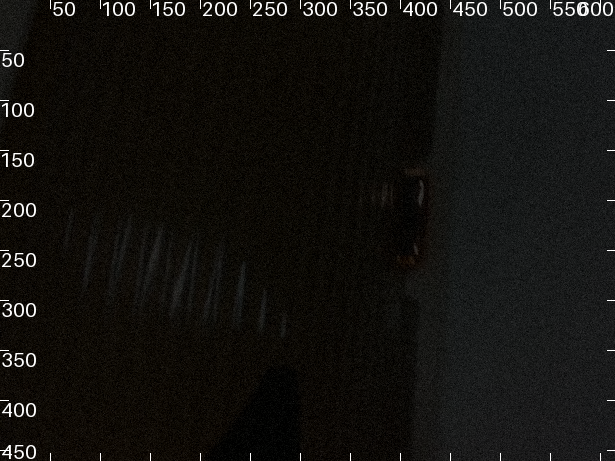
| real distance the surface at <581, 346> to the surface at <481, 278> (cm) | 6.9 |
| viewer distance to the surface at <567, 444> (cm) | 33.3 |
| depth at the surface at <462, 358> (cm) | 36.7 |
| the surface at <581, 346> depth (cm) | 34.2 |
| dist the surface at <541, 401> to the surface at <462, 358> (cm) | 5.0 |
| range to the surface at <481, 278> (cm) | 37.5 |
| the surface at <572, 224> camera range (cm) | 36.1 |
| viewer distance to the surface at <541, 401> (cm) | 34.4 |
